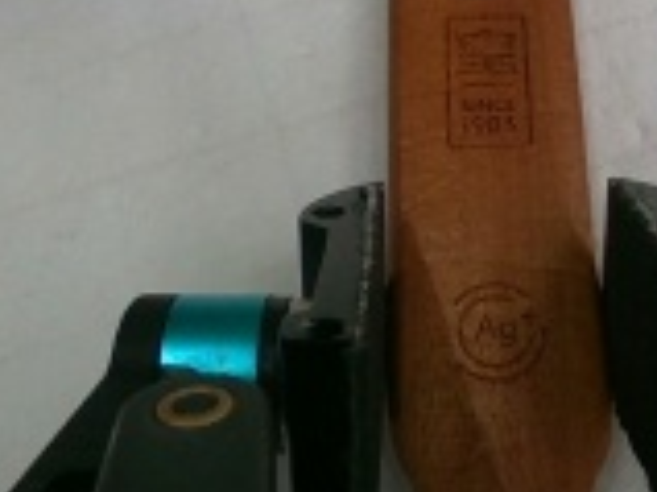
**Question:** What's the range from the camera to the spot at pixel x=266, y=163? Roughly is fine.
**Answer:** about 12cm

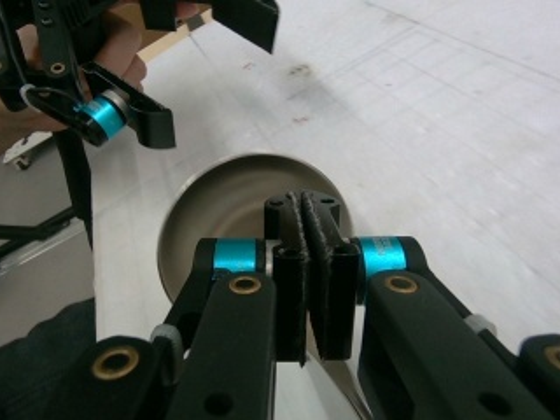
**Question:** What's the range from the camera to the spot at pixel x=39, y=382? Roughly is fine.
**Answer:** about 24cm

